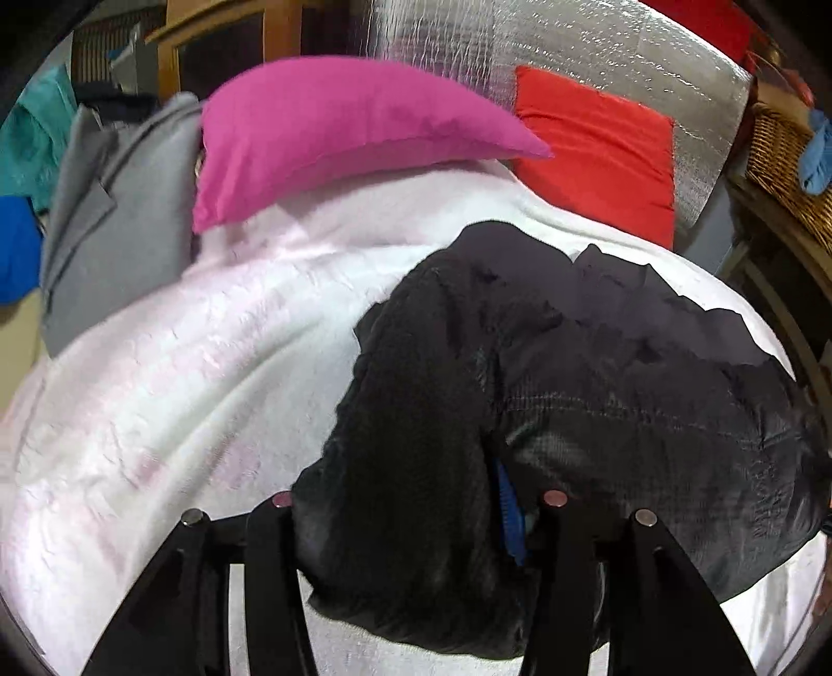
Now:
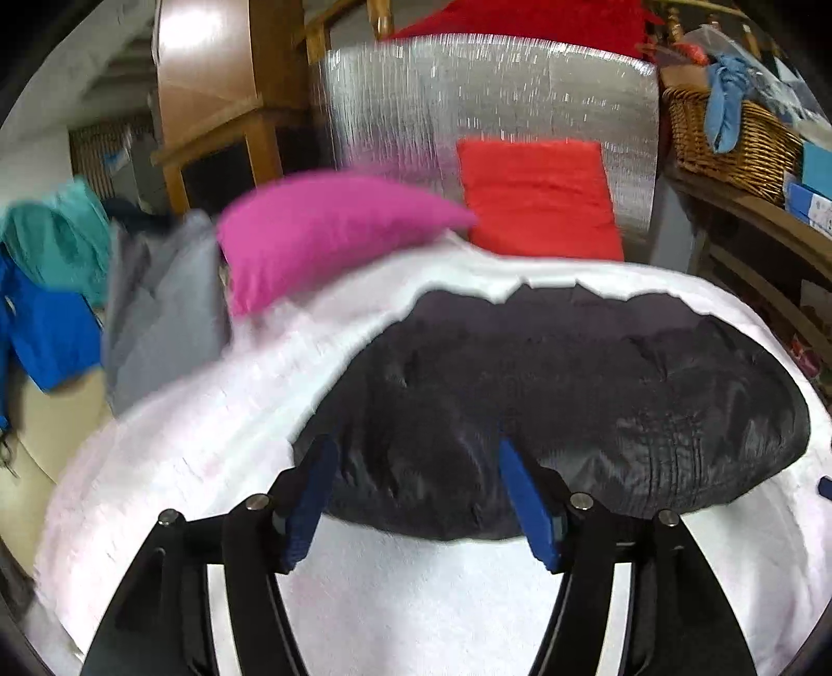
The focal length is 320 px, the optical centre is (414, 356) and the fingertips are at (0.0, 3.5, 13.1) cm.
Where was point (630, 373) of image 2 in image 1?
[735, 426]
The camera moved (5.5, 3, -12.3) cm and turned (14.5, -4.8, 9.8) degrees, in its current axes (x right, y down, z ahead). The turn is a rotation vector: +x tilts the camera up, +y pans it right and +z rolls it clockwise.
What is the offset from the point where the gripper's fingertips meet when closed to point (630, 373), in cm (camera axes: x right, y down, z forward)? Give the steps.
In image 1: (735, 426)
Lens distortion: too large to triangulate
Estimated depth ≈ 26.1 cm
Right of the camera ≈ 21.1 cm
Down from the camera ≈ 1.7 cm
From the fingertips = (right, down, depth) - fingertips = (21.1, 1.7, 26.1) - (0.0, 3.5, 13.1) = (21.1, -1.8, 13.0) cm
Between the fingers? no
